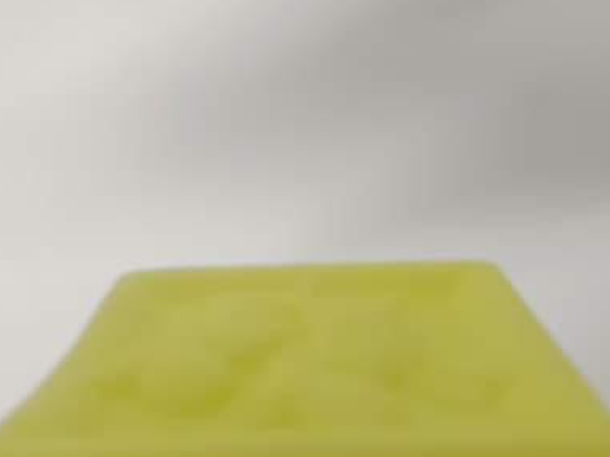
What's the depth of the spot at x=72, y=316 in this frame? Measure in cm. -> 26 cm
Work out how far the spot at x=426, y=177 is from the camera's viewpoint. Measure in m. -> 0.25 m
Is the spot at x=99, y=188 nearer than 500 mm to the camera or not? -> yes
